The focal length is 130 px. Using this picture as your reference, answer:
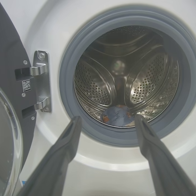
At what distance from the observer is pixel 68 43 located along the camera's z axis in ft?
0.831

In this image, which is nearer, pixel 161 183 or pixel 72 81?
pixel 161 183

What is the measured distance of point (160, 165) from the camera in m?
0.066

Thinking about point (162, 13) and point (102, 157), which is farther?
point (102, 157)

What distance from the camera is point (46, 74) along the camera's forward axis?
27.5 centimetres

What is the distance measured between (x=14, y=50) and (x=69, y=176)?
36.3 cm

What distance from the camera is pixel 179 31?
23.1cm

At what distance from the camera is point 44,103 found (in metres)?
0.293

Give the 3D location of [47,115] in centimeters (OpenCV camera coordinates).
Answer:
(-11.6, 4.0, 32.3)

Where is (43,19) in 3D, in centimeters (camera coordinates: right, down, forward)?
(-9.3, -13.3, 23.0)

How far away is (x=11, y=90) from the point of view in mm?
203

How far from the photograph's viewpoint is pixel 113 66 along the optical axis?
0.574 metres

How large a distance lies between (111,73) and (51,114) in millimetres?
349

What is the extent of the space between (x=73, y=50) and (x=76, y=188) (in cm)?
40.9

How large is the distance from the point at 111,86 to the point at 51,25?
400 mm

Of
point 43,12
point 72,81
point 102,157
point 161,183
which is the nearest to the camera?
point 161,183

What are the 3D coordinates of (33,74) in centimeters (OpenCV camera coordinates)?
(-11.3, -4.3, 24.7)

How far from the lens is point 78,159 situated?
0.372 m

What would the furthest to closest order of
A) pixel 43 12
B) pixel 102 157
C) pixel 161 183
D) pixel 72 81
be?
1. pixel 102 157
2. pixel 72 81
3. pixel 43 12
4. pixel 161 183

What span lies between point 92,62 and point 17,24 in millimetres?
358

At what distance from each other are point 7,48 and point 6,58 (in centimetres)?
1.3

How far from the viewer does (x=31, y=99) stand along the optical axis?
25.3 centimetres

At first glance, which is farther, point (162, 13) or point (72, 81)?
point (72, 81)
